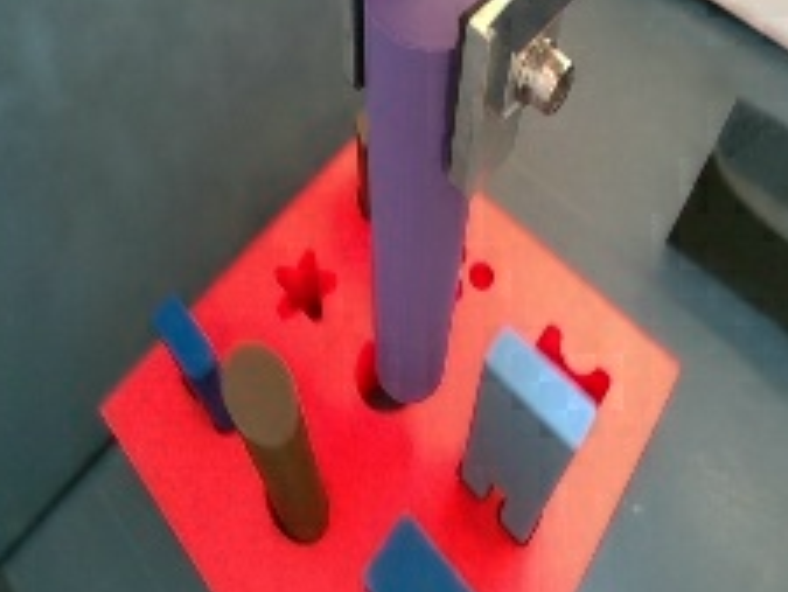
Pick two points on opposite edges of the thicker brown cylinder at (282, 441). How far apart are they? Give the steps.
Real size ≈ 1.9 cm
Opposite edges: (255, 454), (306, 431)
Apparent size = √((306 - 255)² + (454 - 431)²) = 56 px
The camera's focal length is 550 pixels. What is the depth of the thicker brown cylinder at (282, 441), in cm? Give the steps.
Depth = focal length × real size / apparent size = 550 × 1.9 / 56 = 18.7 cm
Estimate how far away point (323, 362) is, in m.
0.311
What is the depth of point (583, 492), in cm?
27.7
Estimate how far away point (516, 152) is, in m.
0.448
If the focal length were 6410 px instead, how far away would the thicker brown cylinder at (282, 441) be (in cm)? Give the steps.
Depth = focal length × real size / apparent size = 6410 × 1.9 / 56 = 217.5 cm
